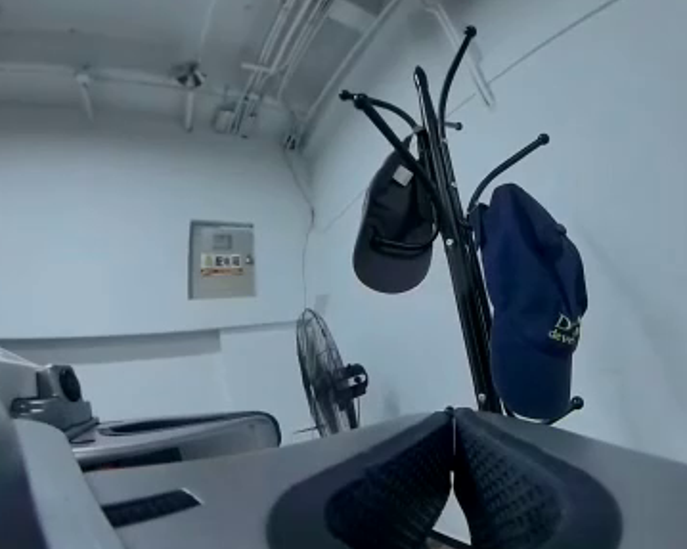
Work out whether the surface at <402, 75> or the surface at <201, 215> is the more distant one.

the surface at <201, 215>

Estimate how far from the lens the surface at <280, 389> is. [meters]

2.17 m

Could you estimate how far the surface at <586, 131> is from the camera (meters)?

0.63 m

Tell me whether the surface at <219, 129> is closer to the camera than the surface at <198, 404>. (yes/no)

no

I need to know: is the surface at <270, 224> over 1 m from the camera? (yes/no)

yes

